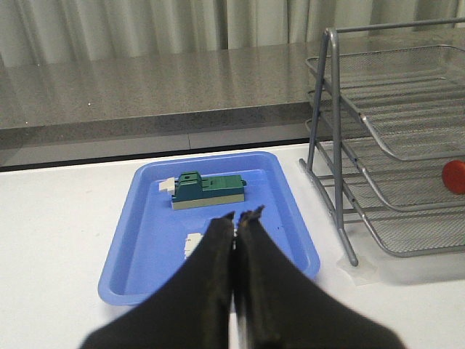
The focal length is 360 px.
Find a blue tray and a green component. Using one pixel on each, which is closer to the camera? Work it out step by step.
Blue tray: pixel (146, 254), depth ≈ 49.8 cm
Green component: pixel (219, 189), depth ≈ 57.6 cm
Depths: 49.8 < 57.6
Answer: blue tray
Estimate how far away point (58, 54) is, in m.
1.247
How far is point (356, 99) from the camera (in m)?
0.528
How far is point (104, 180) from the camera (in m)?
0.692
